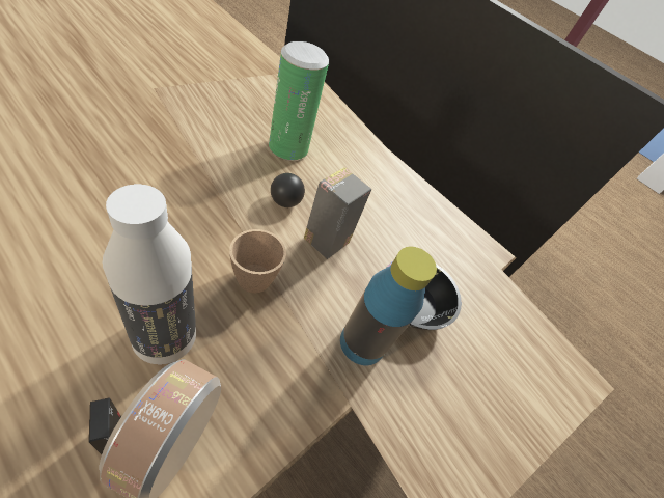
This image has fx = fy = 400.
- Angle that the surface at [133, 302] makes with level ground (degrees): 90
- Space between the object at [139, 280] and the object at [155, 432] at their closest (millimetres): 23
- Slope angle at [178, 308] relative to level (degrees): 90
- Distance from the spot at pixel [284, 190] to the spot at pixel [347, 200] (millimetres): 97
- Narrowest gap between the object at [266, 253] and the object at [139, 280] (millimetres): 46
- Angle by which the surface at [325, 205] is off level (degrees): 90
